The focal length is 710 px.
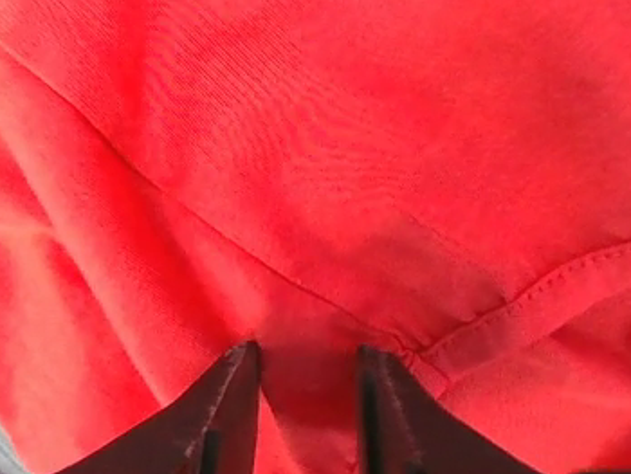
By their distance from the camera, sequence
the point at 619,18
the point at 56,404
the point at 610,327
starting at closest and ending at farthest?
1. the point at 619,18
2. the point at 610,327
3. the point at 56,404

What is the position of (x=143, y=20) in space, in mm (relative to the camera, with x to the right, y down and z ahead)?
(-31, -38, 129)

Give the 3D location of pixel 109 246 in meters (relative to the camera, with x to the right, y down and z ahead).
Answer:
(-0.040, 0.002, 0.139)

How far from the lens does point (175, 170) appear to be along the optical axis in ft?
0.45

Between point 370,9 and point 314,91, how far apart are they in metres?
0.02

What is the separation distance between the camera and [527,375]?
0.14 meters

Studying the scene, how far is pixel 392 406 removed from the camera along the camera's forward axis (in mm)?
106

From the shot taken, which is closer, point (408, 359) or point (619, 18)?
point (619, 18)

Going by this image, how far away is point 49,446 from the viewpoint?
6.56 inches

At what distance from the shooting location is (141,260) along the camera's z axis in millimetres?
140

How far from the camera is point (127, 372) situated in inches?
6.11

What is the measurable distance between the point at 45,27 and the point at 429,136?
72 millimetres

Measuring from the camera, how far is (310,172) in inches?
5.27

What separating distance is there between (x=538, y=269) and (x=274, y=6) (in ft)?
0.23

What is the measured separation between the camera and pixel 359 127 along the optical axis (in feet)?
0.43

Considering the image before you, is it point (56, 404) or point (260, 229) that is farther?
point (56, 404)

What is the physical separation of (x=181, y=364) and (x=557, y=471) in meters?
0.09

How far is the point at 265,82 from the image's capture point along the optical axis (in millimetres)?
130

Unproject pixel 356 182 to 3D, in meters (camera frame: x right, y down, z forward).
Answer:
(0.008, -0.010, 0.134)

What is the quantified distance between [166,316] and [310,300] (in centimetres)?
2.9

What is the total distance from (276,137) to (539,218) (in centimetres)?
5.2

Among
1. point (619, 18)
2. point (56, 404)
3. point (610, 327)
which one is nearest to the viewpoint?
point (619, 18)

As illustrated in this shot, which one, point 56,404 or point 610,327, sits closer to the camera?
point 610,327
